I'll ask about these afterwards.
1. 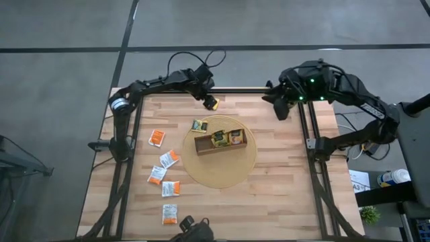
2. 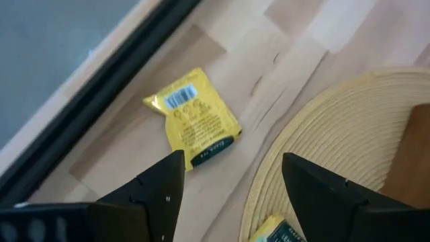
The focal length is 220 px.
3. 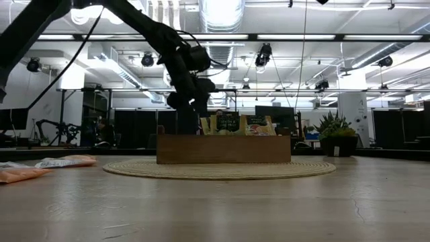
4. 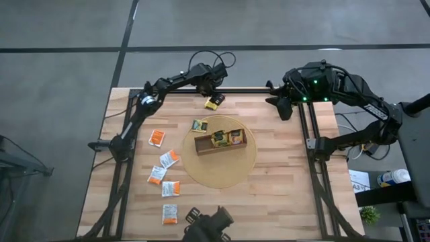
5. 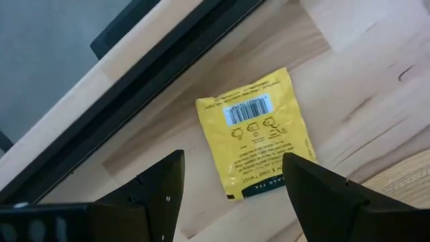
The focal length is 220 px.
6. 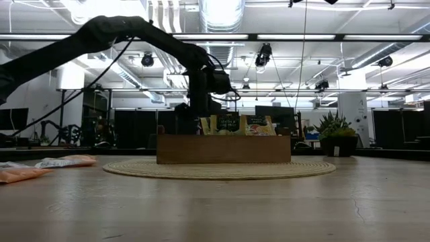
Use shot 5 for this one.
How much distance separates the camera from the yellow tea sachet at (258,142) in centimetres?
14.2cm
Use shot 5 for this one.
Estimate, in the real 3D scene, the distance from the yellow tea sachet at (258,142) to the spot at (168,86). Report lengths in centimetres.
6.9cm
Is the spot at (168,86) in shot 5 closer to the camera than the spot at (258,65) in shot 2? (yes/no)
Yes
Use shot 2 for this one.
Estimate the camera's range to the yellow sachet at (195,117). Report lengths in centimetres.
19.1cm
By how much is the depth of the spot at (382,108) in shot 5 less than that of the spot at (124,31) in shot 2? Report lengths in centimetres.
5.0cm
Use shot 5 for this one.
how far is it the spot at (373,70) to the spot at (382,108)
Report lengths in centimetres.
2.6cm
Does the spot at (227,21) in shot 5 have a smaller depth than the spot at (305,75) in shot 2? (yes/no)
Yes
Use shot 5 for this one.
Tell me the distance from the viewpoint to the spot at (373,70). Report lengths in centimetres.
13.4cm
